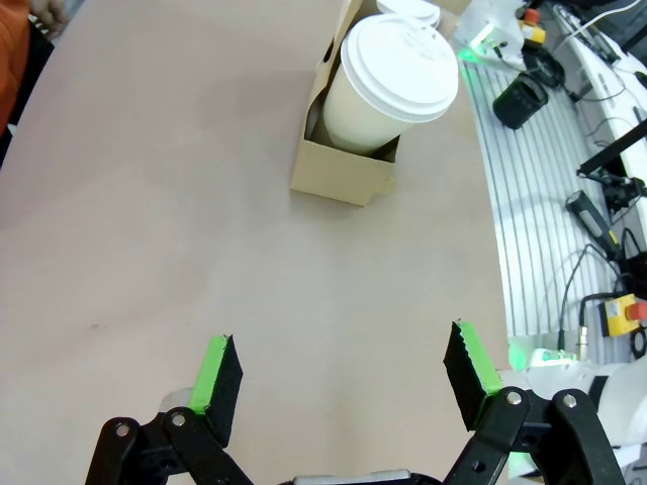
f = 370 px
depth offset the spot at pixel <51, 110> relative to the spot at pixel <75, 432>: 84mm.
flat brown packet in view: No.
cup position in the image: <390, 86>
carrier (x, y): <343, 166>
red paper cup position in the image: Not visible.
